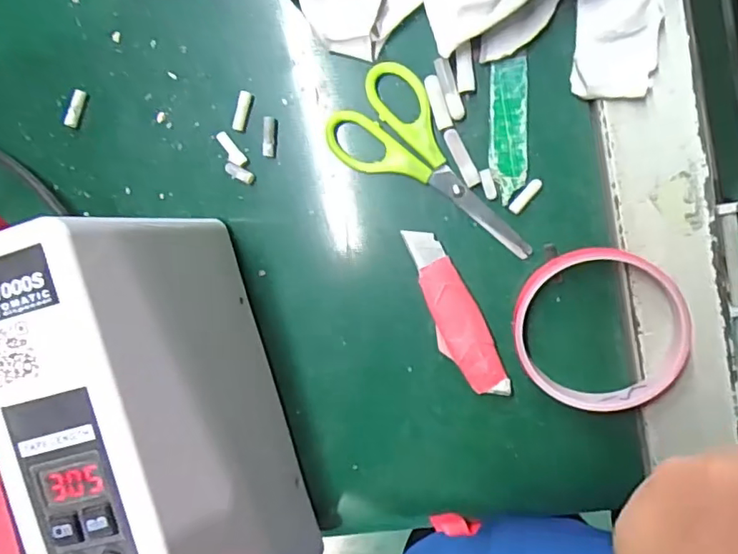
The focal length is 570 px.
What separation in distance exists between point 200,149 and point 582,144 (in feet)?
0.708

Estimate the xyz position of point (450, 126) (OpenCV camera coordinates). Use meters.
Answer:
(0.044, -0.083, 0.312)

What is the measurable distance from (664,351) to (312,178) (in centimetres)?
21.4

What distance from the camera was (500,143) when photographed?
1.019ft

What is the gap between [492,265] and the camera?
0.317 meters

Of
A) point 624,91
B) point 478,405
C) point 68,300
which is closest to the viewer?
point 68,300

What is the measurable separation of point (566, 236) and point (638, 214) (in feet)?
0.123

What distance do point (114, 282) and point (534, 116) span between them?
227 millimetres

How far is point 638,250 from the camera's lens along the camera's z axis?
0.302m

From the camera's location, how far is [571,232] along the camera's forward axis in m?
0.312

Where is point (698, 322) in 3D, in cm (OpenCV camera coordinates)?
(17.2, 2.4, 30.1)

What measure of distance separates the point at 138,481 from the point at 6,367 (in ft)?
0.203

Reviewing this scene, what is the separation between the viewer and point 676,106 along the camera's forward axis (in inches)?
11.52

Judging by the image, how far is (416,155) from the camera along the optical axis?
315 millimetres

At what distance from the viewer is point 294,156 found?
0.330 metres

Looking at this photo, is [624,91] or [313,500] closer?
[624,91]

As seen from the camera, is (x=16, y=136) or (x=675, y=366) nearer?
(x=675, y=366)

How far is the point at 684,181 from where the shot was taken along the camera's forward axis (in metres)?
0.296

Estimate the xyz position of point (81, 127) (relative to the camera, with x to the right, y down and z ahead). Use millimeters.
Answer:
(-176, -92, 345)

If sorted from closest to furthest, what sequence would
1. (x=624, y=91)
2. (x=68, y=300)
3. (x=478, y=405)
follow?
(x=68, y=300) → (x=624, y=91) → (x=478, y=405)

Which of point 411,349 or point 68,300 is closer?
point 68,300

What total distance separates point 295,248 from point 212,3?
149 millimetres

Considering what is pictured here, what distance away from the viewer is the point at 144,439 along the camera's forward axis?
20.4cm
